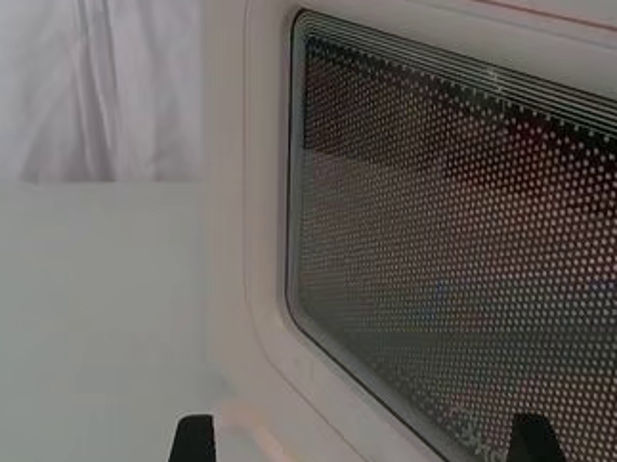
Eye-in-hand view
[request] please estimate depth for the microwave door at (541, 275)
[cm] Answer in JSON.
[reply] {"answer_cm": 19.7}
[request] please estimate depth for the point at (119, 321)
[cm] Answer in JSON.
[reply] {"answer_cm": 45.2}
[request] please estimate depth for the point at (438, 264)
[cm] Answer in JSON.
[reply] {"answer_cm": 22.9}
